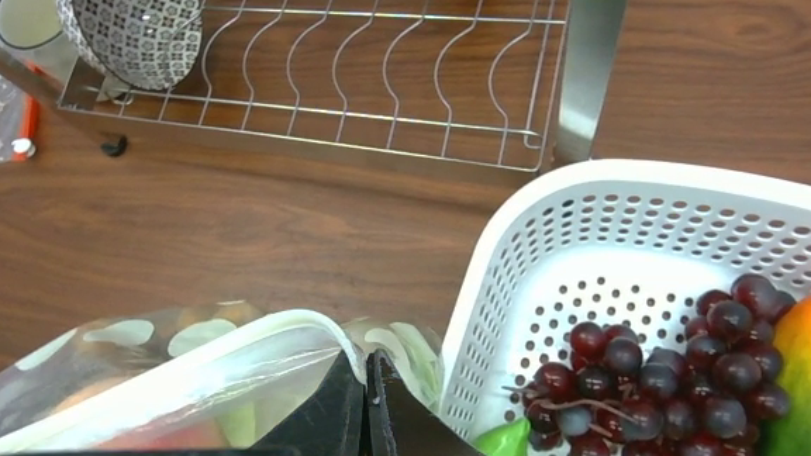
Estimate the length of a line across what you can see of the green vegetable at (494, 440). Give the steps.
Physical span ≈ 2.8 cm
Edge pixels: (476, 440), (527, 440)
Span in the image = 527 - 476 = 51 px
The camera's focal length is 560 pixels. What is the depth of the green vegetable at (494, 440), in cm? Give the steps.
Depth = focal length · physical span / span in the image = 560 · 2.8 / 51 = 30.7 cm
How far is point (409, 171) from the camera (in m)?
0.406
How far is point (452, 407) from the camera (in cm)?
30.5
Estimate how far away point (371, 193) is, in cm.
42.2
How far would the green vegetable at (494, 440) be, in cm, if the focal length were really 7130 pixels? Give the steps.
Depth = focal length · physical span / span in the image = 7130 · 2.8 / 51 = 391.5 cm
